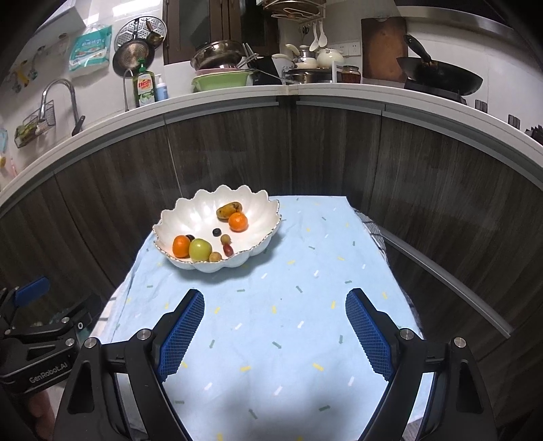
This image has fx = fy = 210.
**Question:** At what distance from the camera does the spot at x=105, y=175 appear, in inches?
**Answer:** 17.6 in

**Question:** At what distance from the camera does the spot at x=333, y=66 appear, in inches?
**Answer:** 30.0 in

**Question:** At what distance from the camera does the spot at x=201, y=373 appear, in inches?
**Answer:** 9.2 in

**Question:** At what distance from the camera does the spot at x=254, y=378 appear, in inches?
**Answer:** 9.0 in

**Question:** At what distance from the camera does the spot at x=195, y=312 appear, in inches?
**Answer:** 4.0 in

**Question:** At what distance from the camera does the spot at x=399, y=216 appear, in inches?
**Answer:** 18.9 in

